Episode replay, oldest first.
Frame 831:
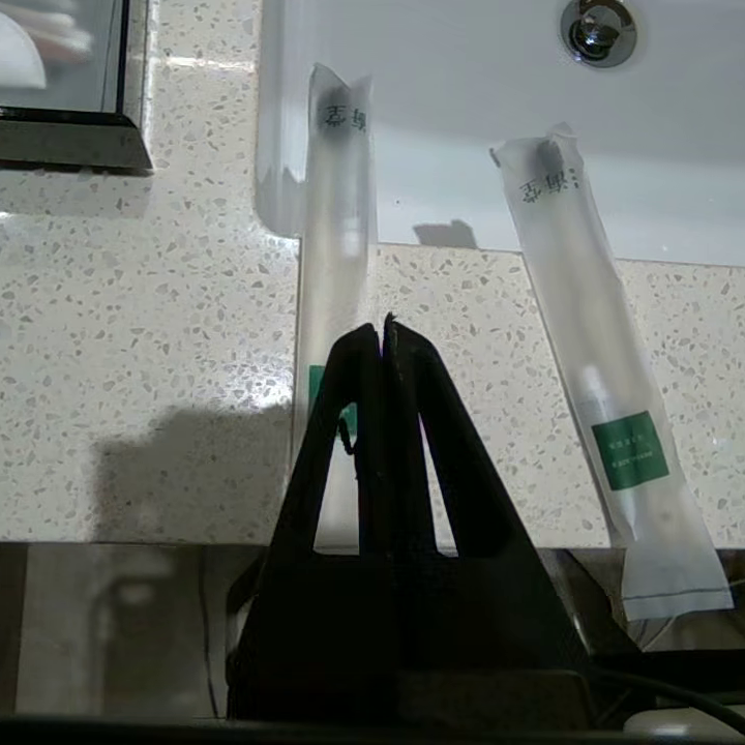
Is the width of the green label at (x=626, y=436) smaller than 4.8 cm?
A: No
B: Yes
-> B
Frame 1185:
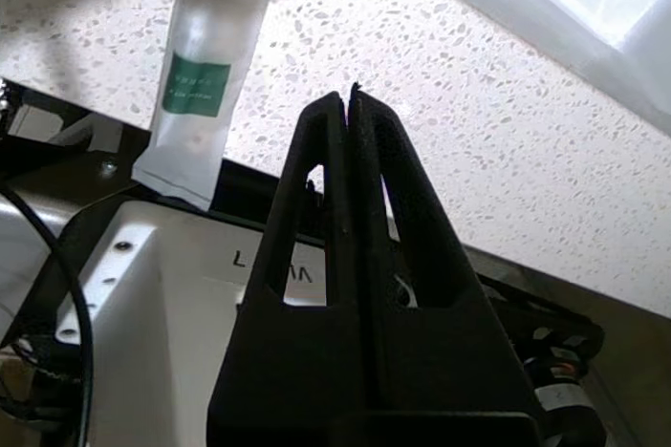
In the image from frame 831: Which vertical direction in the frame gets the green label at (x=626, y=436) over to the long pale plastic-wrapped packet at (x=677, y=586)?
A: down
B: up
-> A
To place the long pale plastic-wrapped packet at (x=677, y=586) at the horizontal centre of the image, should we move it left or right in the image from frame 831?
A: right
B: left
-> B
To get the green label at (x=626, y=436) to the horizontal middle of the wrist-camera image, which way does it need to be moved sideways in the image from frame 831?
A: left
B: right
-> A
